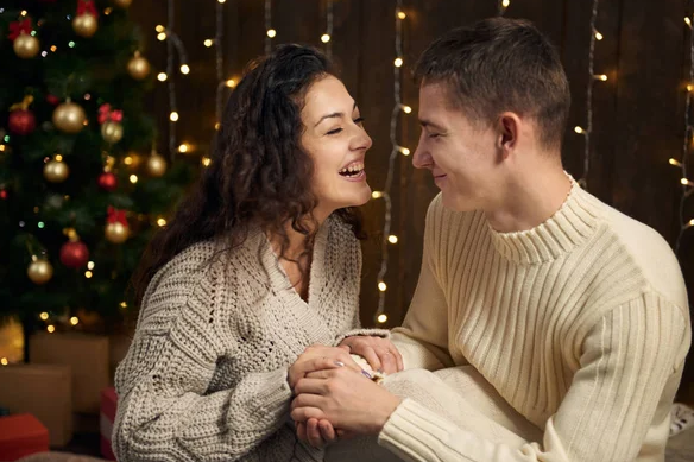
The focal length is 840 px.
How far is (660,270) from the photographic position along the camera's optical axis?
1440mm

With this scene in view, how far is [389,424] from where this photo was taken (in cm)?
141

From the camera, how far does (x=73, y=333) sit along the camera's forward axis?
3.19m

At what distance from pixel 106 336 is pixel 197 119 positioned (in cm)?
91

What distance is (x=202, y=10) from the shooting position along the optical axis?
3232 millimetres

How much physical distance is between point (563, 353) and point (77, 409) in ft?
7.42

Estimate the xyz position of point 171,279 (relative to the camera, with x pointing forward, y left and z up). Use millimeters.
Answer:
(1680, 352, -98)

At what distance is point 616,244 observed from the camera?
146cm

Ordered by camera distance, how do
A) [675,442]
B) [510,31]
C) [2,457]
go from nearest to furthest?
[510,31], [675,442], [2,457]

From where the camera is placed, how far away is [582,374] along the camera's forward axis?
4.61 ft

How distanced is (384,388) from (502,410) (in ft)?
0.96

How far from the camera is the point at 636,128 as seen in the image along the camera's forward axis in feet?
9.65

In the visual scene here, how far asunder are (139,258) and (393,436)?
1742 mm

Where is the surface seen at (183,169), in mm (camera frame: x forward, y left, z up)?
(3043, 595, 225)

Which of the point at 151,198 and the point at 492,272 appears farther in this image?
the point at 151,198

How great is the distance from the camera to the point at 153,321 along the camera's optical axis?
1.65m

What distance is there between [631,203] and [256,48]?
4.95 feet

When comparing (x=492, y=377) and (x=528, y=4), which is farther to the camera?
(x=528, y=4)

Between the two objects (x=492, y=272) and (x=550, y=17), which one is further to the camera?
(x=550, y=17)

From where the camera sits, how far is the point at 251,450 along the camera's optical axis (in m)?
1.67

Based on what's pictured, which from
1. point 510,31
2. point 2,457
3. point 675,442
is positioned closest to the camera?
point 510,31

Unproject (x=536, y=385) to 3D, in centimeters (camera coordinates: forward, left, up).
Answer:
(159, -36, -29)

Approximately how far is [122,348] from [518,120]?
2189 millimetres
